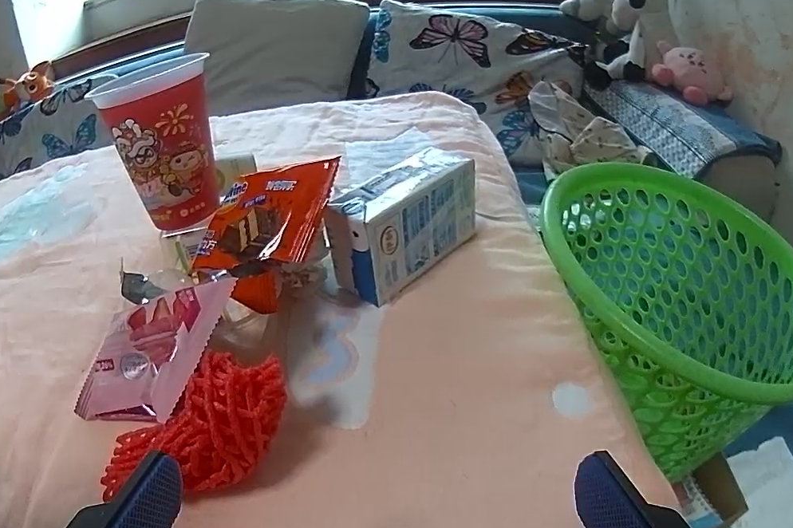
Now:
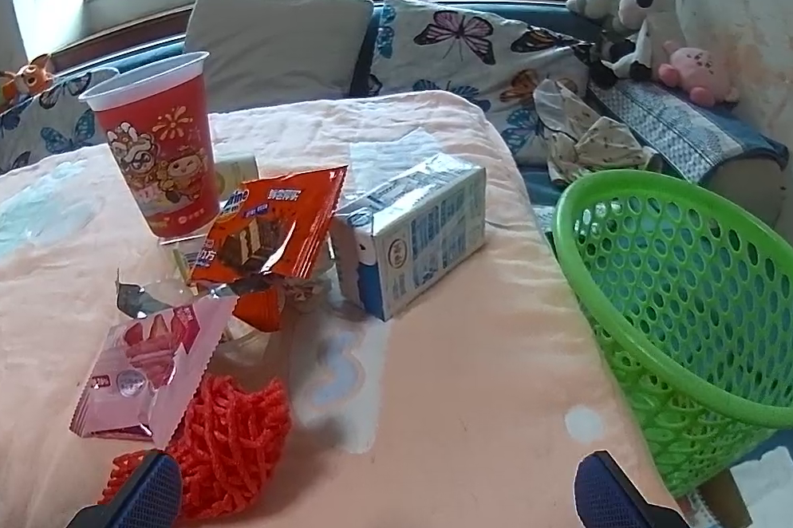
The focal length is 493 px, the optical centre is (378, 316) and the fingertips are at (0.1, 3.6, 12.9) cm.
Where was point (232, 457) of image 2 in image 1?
[230, 426]
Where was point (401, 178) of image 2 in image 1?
[393, 170]
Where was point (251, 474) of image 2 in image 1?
[248, 444]
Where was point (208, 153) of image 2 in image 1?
[209, 150]
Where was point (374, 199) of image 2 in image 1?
[367, 190]
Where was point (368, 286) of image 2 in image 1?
[362, 273]
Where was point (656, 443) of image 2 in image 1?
[647, 424]
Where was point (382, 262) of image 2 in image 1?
[374, 248]
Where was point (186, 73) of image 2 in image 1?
[187, 72]
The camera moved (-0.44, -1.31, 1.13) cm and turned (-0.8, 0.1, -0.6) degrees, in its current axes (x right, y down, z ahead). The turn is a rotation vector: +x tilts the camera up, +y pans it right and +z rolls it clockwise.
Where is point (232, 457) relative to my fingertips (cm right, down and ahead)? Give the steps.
Same point in image 1: (230, 426)
Lens distortion: small
Without the rotation = (230, 426) rotated by (0.8, -0.1, 0.6) degrees = (228, 417)
Parallax in y = 417 - 457 = -40 px
Pixels from centre = 417 - 316 = 101 px
Depth = (focal length × move down - pixels from centre × move ahead) / parallax = (493 × (-1.31) - 101 × 1.13) / (-40) = (-645.83 - 114.13) / (-40) = -759.96 / (-40) = 19.0 cm
Right of the camera ≈ -6.0 cm
Down from the camera ≈ 5.8 cm
Offset = (right, down, depth) - fingertips = (-6.0, 5.8, 19.0) - (0.1, 3.6, 12.9) = (-6.1, 2.2, 6.1) cm
If I closed now, would that point be between the fingertips? no
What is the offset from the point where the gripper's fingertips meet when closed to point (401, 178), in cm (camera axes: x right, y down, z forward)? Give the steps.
Same point in image 1: (393, 170)
Lens distortion: small
Without the rotation = (393, 170) rotated by (0.8, -0.1, 0.6) degrees = (394, 163)
Parallax in y = 163 - 178 = -15 px
Pixels from centre = 163 - 316 = -153 px
Depth = (focal length × move down - pixels from centre × move ahead) / parallax = (493 × (-1.31) - (-153) × 1.13) / (-15) = (-645.83 - (-172.89)) / (-15) = -472.94 / (-15) = 31.5 cm
Right of the camera ≈ 1.5 cm
Down from the camera ≈ -9.1 cm
Offset = (right, down, depth) - fingertips = (1.5, -9.1, 31.5) - (0.1, 3.6, 12.9) = (1.4, -12.7, 18.6) cm
If I closed now, would that point be between the fingertips? no
